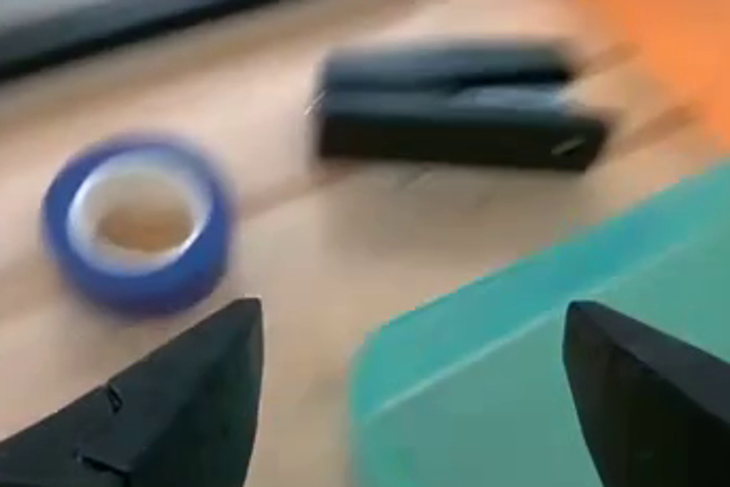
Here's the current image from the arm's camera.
> Which way, right or left in the image, would the blue tape roll be shoved if the black stapler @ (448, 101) were pushed straight into it?
a. left
b. right
a. left
> Making a two-panel strip of the black stapler and the blue tape roll arranged as they are in the photo, which panel goes on the right, the black stapler or the blue tape roll?
a. the blue tape roll
b. the black stapler
b. the black stapler
